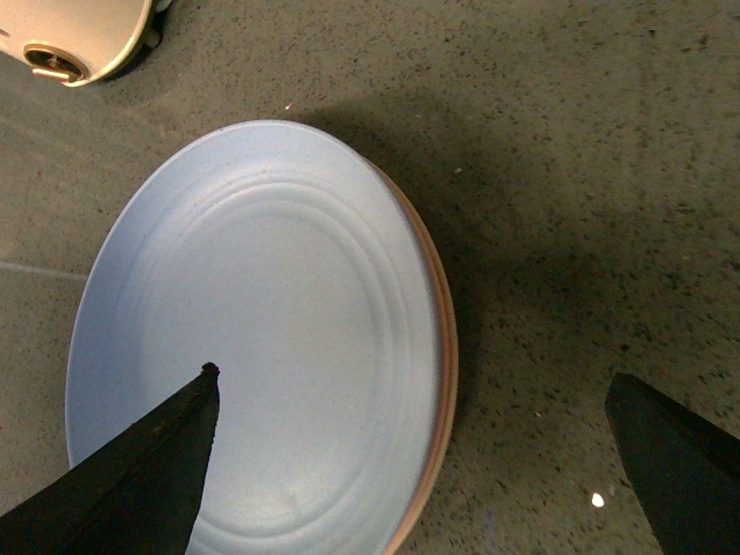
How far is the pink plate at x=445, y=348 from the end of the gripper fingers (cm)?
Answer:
6.6
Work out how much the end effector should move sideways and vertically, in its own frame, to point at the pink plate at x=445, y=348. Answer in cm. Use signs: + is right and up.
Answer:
1.9, -3.3
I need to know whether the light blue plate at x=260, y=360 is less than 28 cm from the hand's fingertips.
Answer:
yes
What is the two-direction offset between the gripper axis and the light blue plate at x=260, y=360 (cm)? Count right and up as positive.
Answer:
-6.1, -7.4
